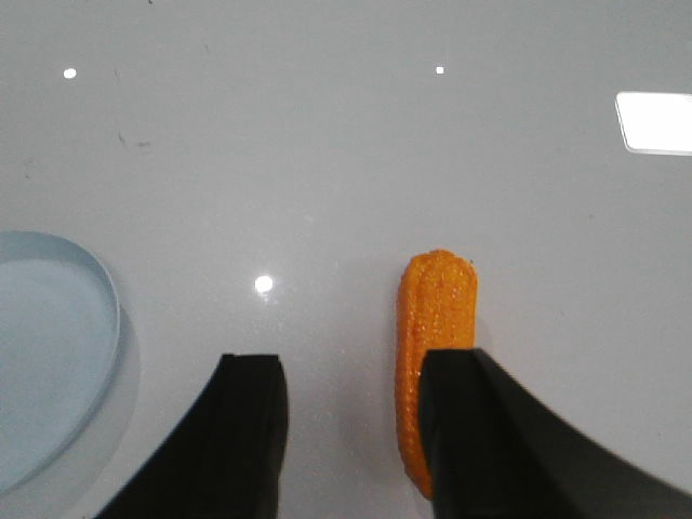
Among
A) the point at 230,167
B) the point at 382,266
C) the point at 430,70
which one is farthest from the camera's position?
the point at 430,70

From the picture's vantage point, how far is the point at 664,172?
397mm

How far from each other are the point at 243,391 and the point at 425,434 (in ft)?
0.127

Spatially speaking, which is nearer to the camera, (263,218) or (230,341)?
(230,341)

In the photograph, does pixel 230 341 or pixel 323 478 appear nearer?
pixel 323 478

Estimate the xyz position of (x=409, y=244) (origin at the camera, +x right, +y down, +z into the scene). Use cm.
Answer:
(4.6, -0.1, 36.9)

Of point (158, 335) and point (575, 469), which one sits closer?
point (575, 469)

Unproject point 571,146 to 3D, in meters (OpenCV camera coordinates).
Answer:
(0.177, -0.078, 0.415)

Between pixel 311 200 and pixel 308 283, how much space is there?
7.1cm

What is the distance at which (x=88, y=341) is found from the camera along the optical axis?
336 mm

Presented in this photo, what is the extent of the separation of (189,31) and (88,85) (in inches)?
4.32

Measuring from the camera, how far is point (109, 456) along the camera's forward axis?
0.971 feet

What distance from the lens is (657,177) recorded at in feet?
1.293

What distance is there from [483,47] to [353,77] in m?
0.126

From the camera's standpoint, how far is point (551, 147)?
41.5cm

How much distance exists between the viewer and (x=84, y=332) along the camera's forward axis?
0.339 metres

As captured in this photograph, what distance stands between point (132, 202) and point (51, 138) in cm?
10.7

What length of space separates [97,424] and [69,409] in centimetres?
2.1

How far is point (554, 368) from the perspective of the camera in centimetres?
31.6

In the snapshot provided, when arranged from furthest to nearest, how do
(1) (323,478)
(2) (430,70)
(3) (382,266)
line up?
(2) (430,70) > (3) (382,266) > (1) (323,478)

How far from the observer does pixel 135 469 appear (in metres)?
0.292

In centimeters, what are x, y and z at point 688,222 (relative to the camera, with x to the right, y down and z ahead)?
(23.8, -1.7, 37.1)

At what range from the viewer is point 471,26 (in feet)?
1.671
